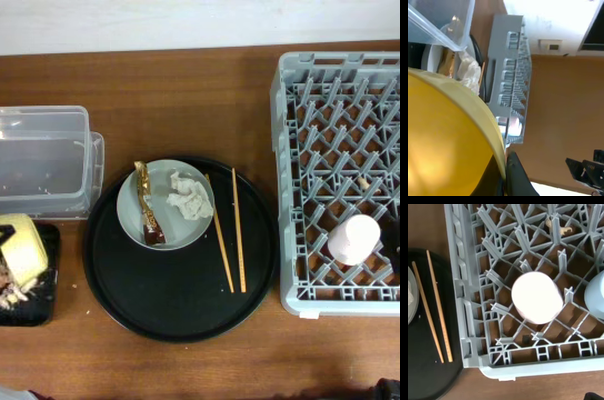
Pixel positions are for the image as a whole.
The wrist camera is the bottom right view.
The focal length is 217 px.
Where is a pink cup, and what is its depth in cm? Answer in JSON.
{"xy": [538, 297], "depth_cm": 28.6}
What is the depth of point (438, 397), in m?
0.435
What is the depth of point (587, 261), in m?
0.359
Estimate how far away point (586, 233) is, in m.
0.355
